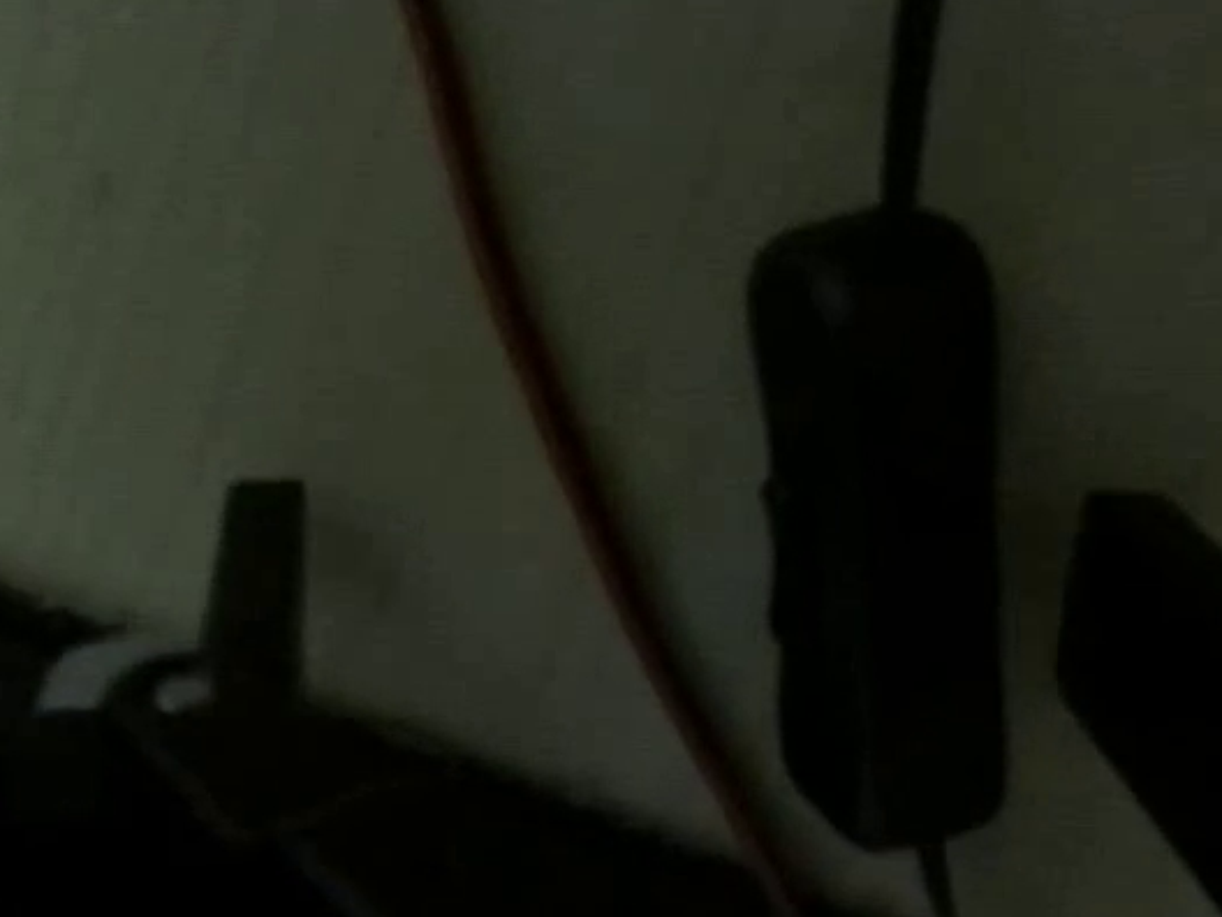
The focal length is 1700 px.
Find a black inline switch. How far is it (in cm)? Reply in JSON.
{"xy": [869, 281], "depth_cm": 14.4}
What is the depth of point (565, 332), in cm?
15.8
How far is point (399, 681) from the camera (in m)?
0.17
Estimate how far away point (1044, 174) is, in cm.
15.5
